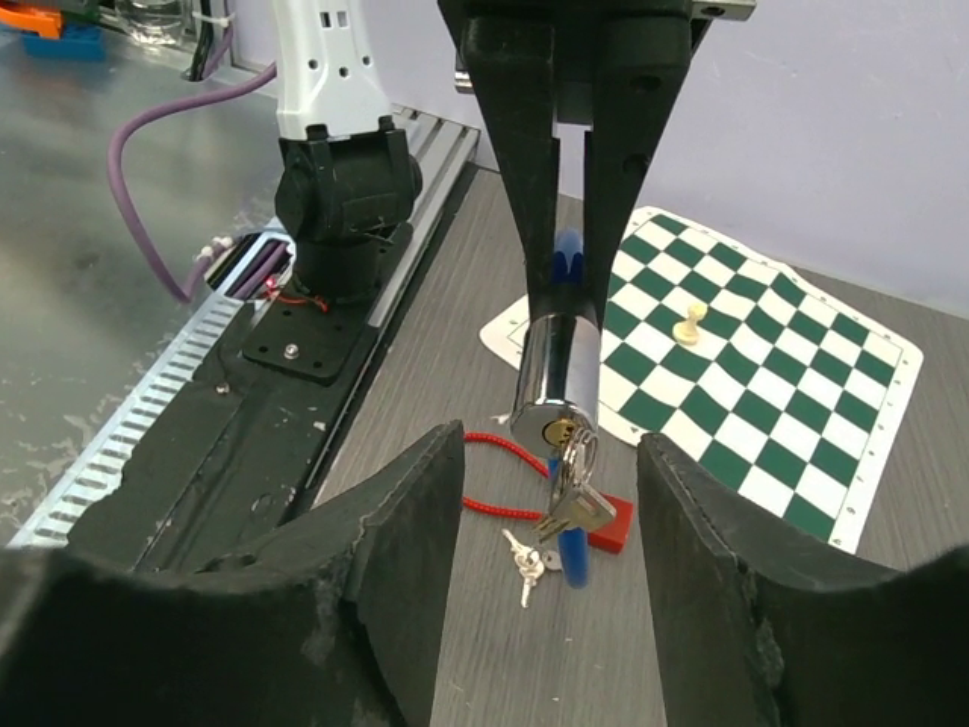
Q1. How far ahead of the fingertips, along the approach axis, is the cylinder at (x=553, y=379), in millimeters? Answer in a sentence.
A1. The fingertips would come level with the cylinder at (x=553, y=379) after a forward move of 32 mm.

